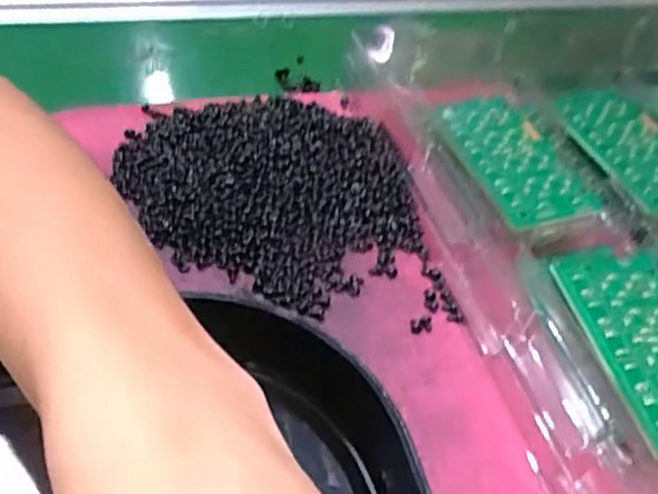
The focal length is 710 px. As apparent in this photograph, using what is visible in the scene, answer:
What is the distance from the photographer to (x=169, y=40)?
1.499ft

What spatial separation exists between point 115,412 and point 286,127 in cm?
22.0

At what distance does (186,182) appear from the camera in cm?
32.5

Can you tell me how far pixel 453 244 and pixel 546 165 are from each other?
0.07 metres

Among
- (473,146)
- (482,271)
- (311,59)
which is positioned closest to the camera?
(482,271)

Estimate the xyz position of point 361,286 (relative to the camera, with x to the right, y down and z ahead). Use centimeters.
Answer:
(1.4, 1.7, 31.4)

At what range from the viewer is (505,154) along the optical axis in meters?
0.35

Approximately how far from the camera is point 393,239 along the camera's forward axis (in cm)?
33.0

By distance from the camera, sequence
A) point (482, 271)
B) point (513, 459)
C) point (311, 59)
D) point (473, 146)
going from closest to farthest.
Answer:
1. point (513, 459)
2. point (482, 271)
3. point (473, 146)
4. point (311, 59)

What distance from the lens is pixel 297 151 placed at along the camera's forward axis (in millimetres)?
340

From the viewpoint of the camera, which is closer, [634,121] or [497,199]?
[497,199]

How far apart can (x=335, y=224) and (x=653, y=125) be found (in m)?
0.19

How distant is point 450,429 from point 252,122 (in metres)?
0.17

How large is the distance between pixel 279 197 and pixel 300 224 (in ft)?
0.05

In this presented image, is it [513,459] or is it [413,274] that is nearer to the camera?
[513,459]

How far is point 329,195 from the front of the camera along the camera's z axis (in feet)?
1.10

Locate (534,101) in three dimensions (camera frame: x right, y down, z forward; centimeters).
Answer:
(11.8, -8.4, 40.6)

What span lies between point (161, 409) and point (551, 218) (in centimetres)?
22.1

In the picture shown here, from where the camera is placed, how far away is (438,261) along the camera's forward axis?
1.062ft

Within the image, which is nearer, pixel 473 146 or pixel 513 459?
pixel 513 459

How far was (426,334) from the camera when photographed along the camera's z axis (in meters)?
0.30

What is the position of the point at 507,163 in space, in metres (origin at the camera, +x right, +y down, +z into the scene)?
(0.086, -0.041, 0.343)

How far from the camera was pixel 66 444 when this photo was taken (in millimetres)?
148
